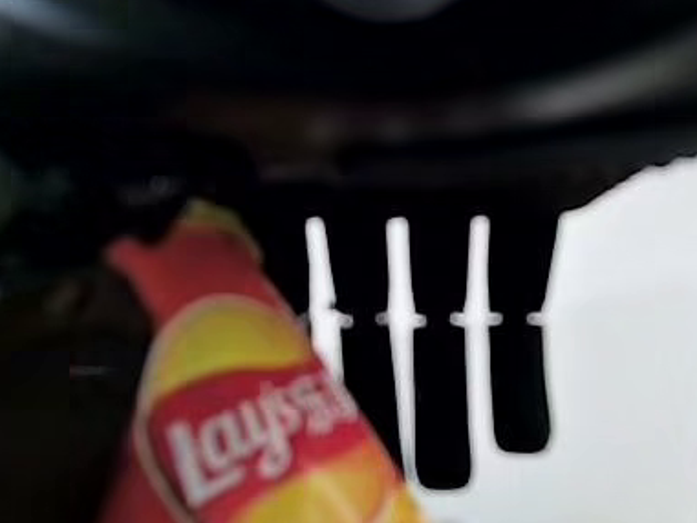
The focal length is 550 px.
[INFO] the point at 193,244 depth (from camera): 8.4cm.
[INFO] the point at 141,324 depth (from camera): 7.8cm.
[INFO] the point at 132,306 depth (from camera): 7.7cm.
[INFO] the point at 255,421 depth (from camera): 7.9cm.
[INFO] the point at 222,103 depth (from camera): 6.7cm.
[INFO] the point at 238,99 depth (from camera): 6.6cm.
